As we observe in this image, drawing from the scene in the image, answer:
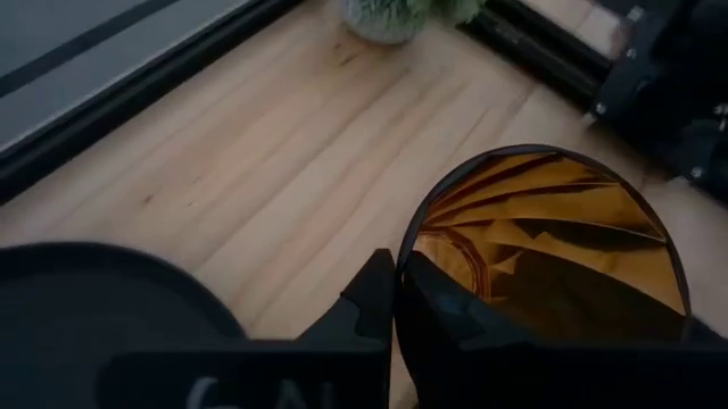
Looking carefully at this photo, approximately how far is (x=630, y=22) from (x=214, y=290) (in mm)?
535

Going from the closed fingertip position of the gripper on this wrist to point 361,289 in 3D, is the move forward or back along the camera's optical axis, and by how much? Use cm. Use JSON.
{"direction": "back", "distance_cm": 3.1}

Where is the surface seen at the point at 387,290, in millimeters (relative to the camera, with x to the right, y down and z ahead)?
(4, 17, 78)

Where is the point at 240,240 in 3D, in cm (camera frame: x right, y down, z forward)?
(-9.0, 2.3, 26.3)

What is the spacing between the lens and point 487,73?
37.7 centimetres

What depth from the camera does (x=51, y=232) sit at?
0.792ft

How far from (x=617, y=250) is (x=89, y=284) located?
0.28 metres

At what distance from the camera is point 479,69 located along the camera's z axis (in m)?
0.38

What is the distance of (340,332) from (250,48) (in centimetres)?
33.4

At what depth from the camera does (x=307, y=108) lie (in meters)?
0.32

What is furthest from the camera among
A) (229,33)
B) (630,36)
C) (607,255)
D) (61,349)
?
(630,36)

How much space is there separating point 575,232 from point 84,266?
0.892ft

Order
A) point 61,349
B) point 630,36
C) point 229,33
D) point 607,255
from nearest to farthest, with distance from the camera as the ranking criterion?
point 607,255 < point 61,349 < point 229,33 < point 630,36

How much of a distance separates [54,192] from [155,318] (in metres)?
0.12

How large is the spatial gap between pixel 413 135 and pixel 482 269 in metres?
0.20

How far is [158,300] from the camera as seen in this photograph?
229 millimetres

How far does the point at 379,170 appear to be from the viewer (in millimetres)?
306

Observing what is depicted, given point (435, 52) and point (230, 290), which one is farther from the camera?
point (435, 52)

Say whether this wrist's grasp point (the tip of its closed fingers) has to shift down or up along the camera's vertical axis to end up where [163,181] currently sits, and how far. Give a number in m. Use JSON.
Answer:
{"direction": "up", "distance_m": 0.039}

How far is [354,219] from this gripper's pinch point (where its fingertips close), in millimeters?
177

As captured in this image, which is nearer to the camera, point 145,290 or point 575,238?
point 575,238

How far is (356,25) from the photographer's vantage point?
1.120 ft

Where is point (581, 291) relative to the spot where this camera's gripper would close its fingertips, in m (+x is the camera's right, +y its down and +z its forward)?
(0.068, 0.011, 0.024)

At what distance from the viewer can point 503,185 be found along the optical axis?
0.14m

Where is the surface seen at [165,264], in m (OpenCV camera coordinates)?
(-0.124, 0.035, 0.226)

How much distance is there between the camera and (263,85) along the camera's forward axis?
1.046ft
